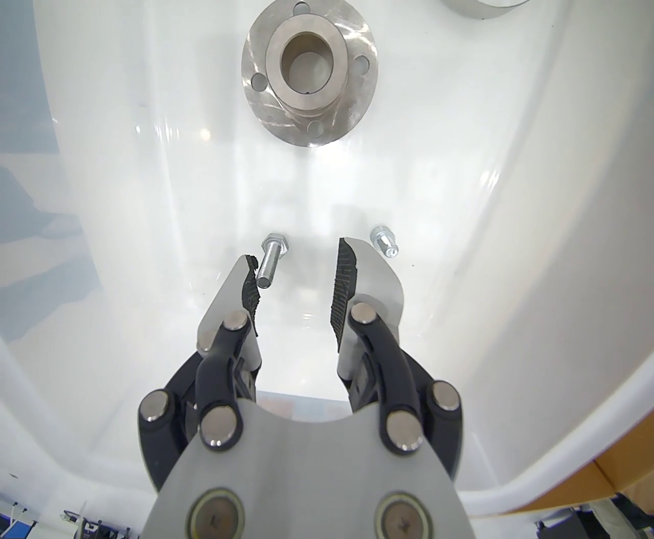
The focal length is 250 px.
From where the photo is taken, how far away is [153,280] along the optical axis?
162 millimetres

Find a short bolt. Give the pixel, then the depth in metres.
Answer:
(384, 241), 0.128 metres

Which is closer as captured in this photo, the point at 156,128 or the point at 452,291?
the point at 156,128

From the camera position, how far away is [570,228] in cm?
13.4

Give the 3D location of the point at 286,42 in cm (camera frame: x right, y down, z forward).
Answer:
(-1.0, -8.1, 8.7)

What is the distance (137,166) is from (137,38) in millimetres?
58

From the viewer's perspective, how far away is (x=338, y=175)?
0.125 metres

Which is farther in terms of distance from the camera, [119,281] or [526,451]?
[119,281]

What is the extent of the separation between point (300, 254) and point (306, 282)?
21 millimetres

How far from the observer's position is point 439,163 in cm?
12.1

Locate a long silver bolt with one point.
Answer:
(269, 260)

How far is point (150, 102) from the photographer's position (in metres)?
0.113

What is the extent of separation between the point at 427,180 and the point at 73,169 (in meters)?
0.188

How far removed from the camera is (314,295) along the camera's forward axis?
0.536 ft

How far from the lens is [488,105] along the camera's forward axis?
0.352ft

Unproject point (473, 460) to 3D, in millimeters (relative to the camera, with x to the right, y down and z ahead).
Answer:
(77, 96, 111)

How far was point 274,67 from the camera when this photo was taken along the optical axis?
9.1 centimetres

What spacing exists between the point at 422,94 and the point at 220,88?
0.091 metres

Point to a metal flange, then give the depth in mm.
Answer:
[309,71], 100 mm

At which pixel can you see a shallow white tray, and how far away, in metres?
(536,230), 0.136 metres

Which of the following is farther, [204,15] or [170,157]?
[170,157]
